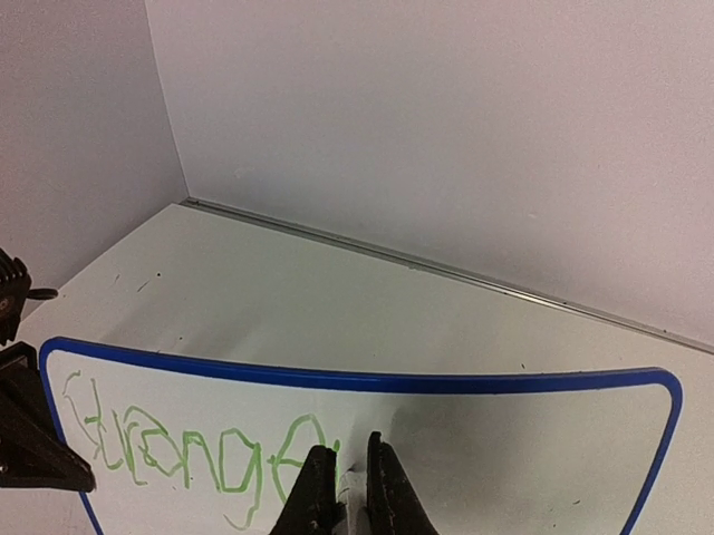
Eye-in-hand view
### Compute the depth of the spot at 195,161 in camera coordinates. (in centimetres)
64.9 cm

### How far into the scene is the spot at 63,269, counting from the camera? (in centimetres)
50.6 cm

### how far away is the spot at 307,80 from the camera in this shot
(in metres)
0.449 m

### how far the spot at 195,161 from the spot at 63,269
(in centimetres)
30.6 cm

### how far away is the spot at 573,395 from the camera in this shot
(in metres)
0.119 m

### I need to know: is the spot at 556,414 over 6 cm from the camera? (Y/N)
Y

